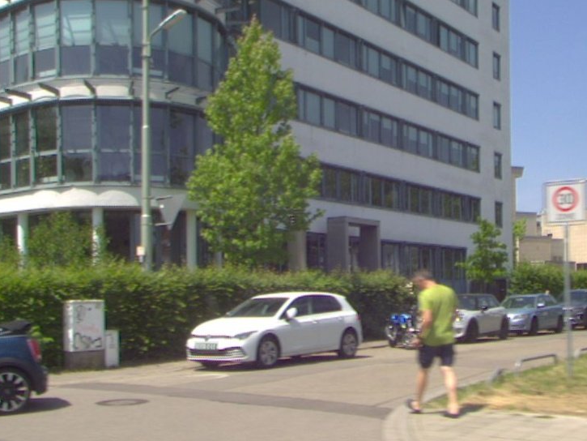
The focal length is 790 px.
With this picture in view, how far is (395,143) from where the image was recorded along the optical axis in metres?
41.8

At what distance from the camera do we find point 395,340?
2128 cm

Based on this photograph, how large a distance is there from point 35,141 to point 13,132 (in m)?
0.95

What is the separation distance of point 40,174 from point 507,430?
798 inches

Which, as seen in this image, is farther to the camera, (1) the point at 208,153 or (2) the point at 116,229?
(2) the point at 116,229

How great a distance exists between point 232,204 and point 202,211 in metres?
3.06

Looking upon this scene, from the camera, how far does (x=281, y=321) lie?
15.8 m

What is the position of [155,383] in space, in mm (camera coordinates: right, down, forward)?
(-2385, 2720, 13747)

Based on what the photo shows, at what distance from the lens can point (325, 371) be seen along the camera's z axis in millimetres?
14793

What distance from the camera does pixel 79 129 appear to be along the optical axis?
29.9 metres

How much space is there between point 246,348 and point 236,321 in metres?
0.95

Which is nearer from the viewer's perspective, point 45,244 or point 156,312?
point 156,312

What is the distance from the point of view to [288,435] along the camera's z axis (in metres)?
8.32

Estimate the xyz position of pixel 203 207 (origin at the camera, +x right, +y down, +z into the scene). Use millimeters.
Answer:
(-2536, -338, 22776)

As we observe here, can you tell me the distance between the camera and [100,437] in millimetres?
8512

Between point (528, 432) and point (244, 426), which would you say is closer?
point (528, 432)

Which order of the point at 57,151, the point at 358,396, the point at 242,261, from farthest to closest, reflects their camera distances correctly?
the point at 57,151, the point at 242,261, the point at 358,396

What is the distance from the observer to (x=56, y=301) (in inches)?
627

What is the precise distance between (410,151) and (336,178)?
279 inches

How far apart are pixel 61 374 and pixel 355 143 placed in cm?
2467

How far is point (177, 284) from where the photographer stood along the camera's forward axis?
17971mm

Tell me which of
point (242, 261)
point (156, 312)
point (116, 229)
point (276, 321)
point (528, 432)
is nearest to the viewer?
point (528, 432)

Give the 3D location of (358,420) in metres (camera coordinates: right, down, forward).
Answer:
(0.77, 2.30, 9.33)
